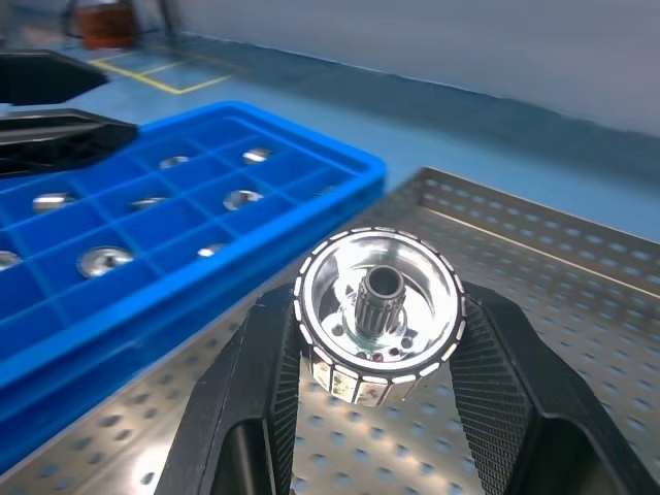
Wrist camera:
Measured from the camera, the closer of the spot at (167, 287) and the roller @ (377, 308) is the roller @ (377, 308).
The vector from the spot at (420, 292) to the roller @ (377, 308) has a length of 1.4cm.
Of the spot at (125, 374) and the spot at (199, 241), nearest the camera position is the spot at (125, 374).
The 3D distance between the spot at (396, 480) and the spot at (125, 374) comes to 16.5cm.
